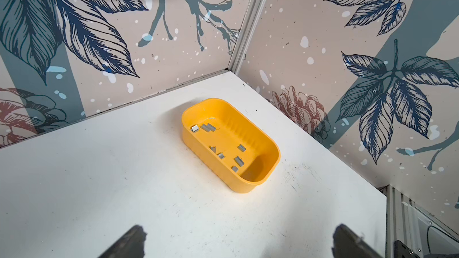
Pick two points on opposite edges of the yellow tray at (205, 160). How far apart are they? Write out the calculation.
Actual span: about 16.8 cm
Opposite edges: (206, 165), (250, 120)
Apparent span = sqrt((250 - 206)^2 + (165 - 120)^2) = 63 px
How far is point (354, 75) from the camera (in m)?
0.603
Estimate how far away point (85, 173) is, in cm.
36.0
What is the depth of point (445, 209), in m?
0.612
